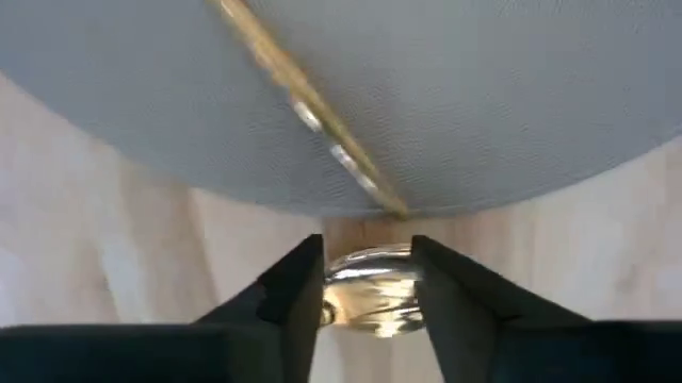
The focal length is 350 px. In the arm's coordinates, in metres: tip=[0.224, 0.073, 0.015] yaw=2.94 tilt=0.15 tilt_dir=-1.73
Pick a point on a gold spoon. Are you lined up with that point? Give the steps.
Gold spoon: at (367, 287)
Where the gripper would land: (372, 248)
Error right in the picture ≈ -0.002 m
Error up in the picture ≈ -0.012 m
Picture right, in the arm's axes = (cos(yaw), sin(yaw)) = (cos(2.94), sin(2.94)) = (-0.980, 0.200)
Picture up, in the arm's axes = (-sin(yaw), cos(yaw)) = (-0.200, -0.980)
Move = error right × picture right + error up × picture up = -0.002 × (-0.980, 0.200) + (-0.012) × (-0.200, -0.980) = (0.004, 0.011) m
Goal = tip + move = (0.224, 0.073) + (0.004, 0.011) = (0.228, 0.084) m
Length of the move = √(0.004² + 0.011²) = 0.012 m
Lined up (within 0.02 m)? 0.012 < 0.02, so yes
